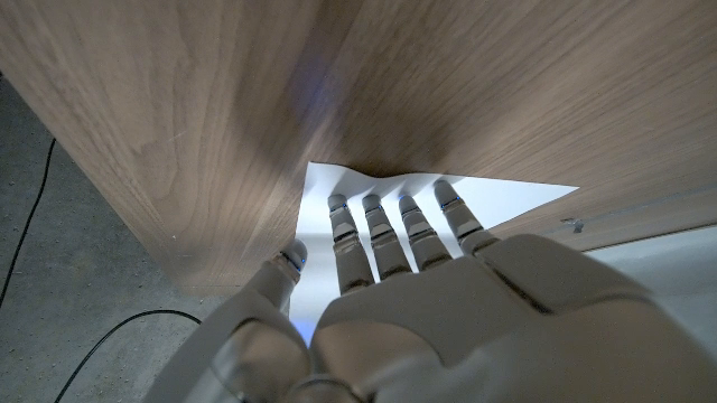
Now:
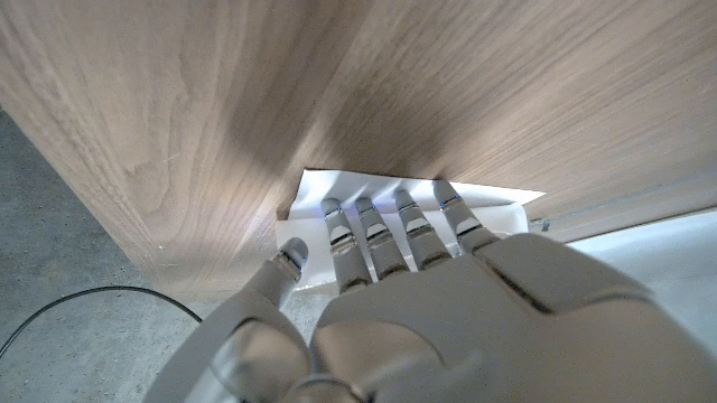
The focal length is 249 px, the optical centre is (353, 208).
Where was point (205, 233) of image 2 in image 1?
[217, 223]
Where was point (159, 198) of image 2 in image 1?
[168, 183]
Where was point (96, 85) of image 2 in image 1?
[93, 47]
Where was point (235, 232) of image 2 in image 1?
[247, 223]
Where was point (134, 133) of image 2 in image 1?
[137, 106]
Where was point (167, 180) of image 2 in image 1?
[174, 162]
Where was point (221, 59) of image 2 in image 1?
[223, 14]
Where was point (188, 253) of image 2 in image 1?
[200, 244]
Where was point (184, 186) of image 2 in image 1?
[192, 169]
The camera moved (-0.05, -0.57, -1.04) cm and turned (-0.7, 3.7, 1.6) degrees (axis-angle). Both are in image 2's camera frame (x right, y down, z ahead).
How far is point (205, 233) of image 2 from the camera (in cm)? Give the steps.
Match in image 1: (217, 223)
Lens distortion: small
With the camera's turn undone = (217, 223) rotated by (0.7, -3.7, -1.6) degrees = (196, 225)
Disparity in x = 196 - 205 = -9 px, too small to triangulate
Estimated depth ≈ 16.7 cm
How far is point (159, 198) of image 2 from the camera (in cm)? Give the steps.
Match in image 1: (168, 183)
Lens distortion: small
With the camera's turn undone = (168, 183) rotated by (0.7, -3.7, -1.6) degrees = (141, 184)
Disparity in x = 141 - 159 = -18 px
Pixels from centre = 141 - 353 = -212 px
Depth = (focal length × move right - pixels from centre × move ahead) / disparity = (249 × (-0.05) - (-212) × (-1.04)) / (-18) = (-12.45 - 220.48) / (-18) = -232.93 / (-18) = 12.9 cm
